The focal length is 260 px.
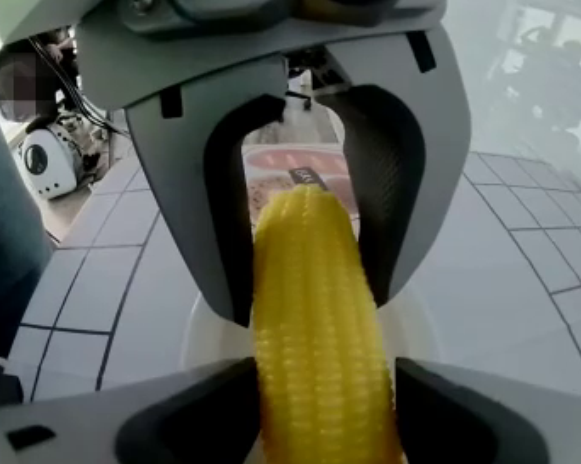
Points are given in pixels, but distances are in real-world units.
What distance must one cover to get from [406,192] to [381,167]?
0.056 feet

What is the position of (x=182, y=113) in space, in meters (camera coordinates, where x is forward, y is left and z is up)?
(0.081, 0.037, 0.040)

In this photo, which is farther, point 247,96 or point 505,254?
point 505,254

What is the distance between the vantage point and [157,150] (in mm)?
84

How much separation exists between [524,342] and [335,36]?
0.190 metres

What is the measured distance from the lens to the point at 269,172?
23.6 cm

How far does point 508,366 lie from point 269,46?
19.2 cm

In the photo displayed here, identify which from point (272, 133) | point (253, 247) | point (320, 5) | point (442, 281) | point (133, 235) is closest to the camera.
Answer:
point (320, 5)

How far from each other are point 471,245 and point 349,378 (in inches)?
6.57

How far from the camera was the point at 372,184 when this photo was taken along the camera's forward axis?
0.367 feet

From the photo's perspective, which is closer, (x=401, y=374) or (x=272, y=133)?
(x=401, y=374)

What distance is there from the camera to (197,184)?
91mm

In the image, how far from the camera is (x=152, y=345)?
5.07 inches

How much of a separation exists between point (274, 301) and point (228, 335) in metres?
0.063

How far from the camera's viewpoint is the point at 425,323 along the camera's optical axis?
12.3 centimetres

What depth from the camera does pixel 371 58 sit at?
0.075m

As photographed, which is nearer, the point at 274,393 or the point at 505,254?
the point at 274,393

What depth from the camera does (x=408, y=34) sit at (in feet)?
0.239

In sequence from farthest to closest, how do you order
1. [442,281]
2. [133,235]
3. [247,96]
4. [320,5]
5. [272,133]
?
[272,133], [133,235], [442,281], [247,96], [320,5]

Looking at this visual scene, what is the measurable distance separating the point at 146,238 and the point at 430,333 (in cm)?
19.6

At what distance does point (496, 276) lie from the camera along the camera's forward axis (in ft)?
0.480

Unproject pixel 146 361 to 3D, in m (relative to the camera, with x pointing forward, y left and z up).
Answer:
(0.123, 0.079, -0.069)

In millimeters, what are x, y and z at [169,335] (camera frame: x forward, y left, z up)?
(133, 69, -57)
